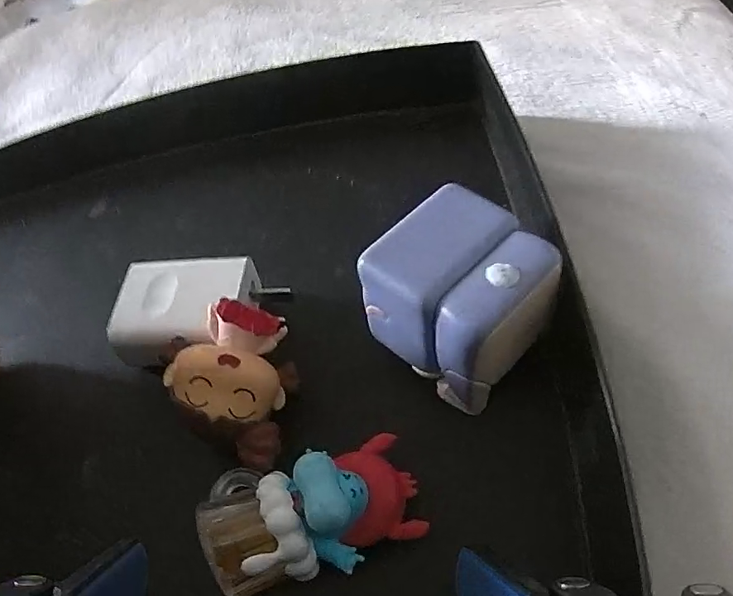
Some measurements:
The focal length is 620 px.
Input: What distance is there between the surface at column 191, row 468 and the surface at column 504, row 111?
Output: 176 mm
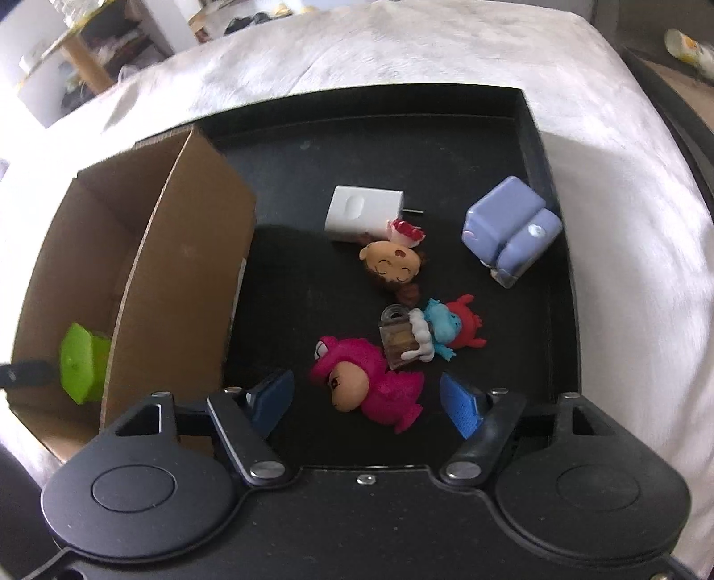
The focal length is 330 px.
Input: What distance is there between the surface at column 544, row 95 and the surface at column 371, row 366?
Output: 321 mm
